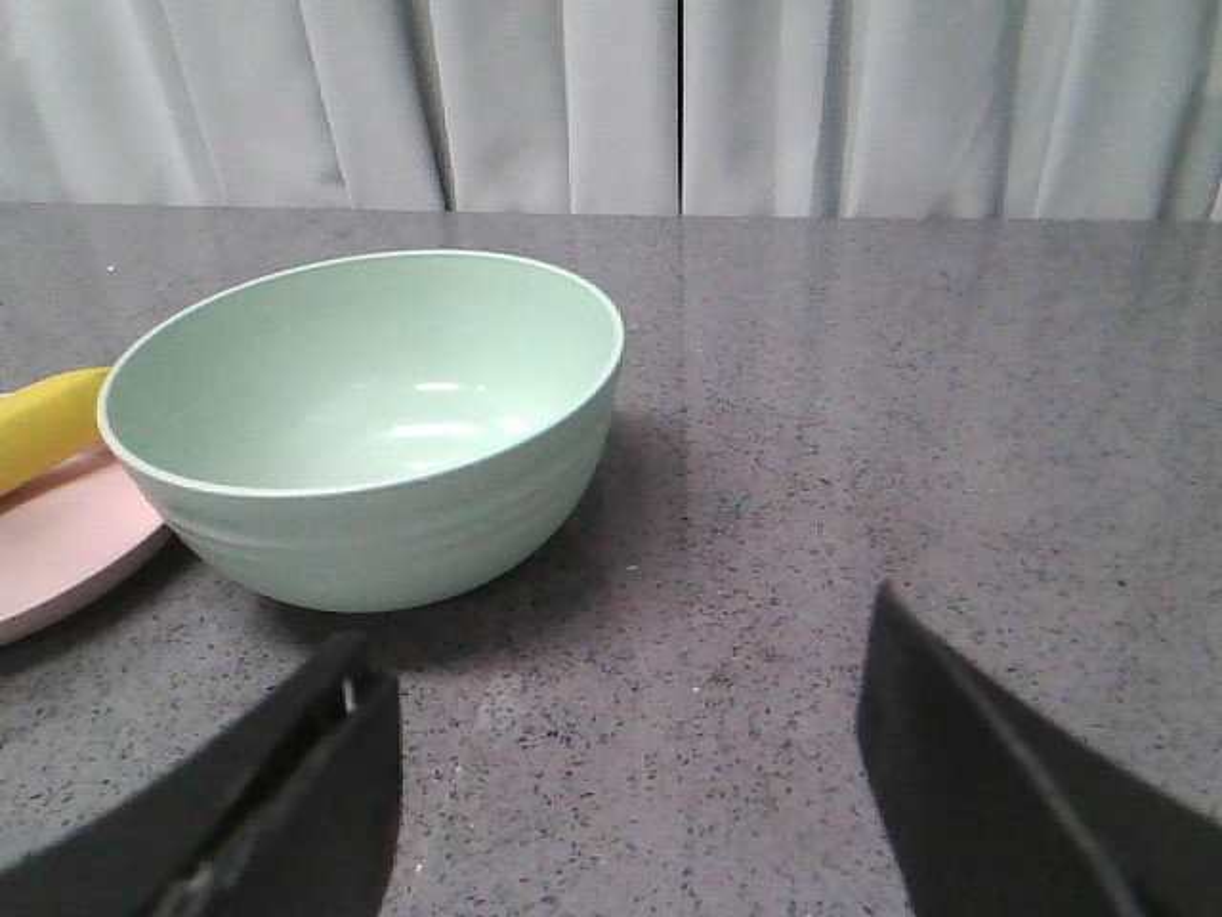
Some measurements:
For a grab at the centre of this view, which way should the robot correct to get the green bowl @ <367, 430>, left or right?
left
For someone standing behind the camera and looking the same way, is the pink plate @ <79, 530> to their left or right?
left
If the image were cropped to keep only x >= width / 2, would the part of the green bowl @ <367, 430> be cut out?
yes
